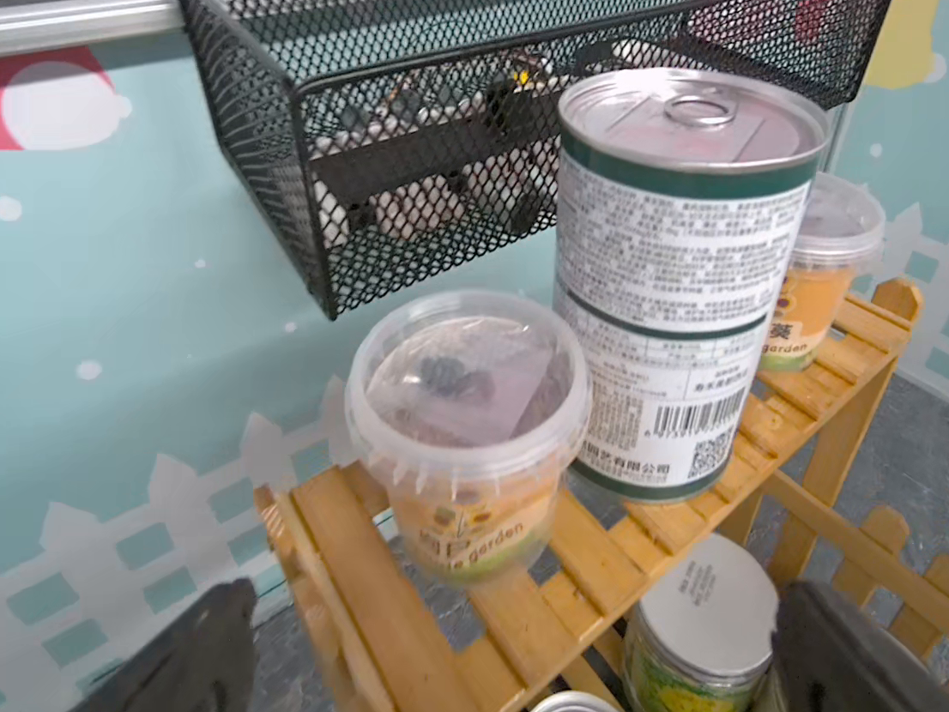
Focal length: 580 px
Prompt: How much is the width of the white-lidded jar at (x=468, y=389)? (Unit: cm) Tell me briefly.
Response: Roughly 6.1 cm.

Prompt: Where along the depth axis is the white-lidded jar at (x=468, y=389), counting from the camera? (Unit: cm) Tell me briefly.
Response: It's roughly 15.9 cm from the lens.

